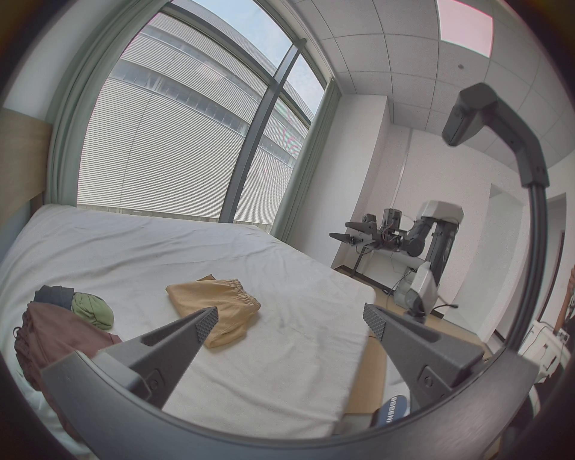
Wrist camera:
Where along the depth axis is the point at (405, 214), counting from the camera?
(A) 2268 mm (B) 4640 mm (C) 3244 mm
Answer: A
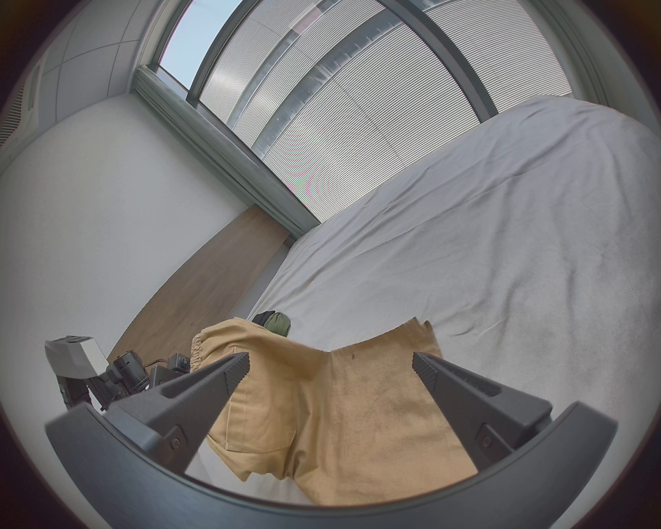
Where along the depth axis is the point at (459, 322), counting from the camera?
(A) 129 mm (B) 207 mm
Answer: B
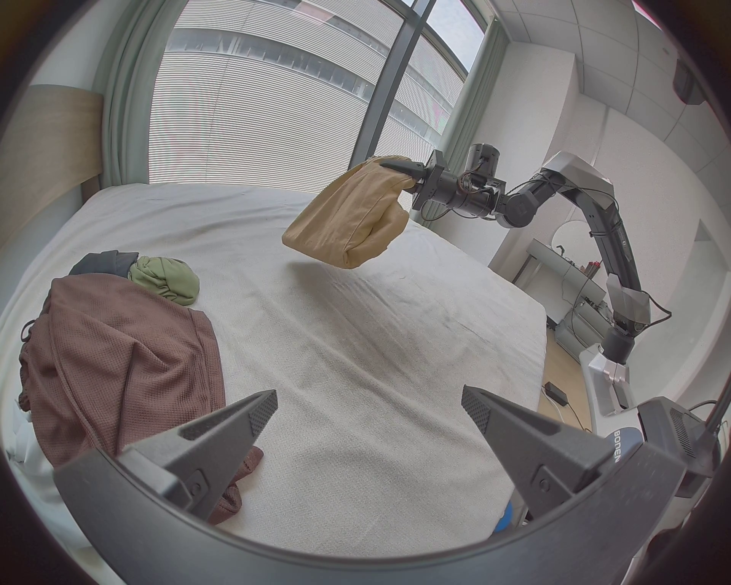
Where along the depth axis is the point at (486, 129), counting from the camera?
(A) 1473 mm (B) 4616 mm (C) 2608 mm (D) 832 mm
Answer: A
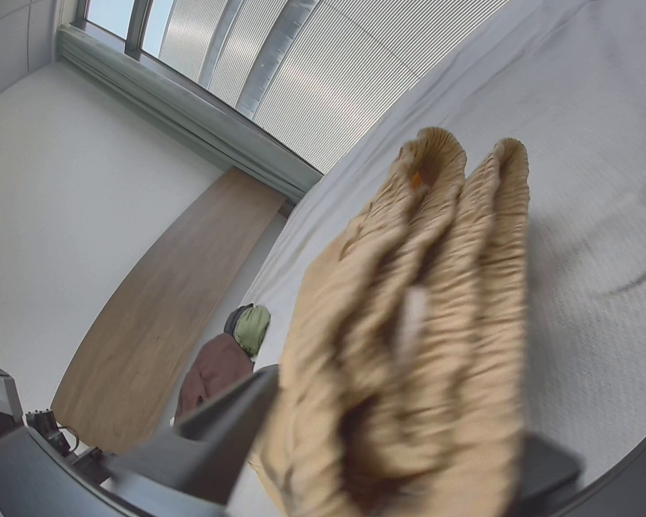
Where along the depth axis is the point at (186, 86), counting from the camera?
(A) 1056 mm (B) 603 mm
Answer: A
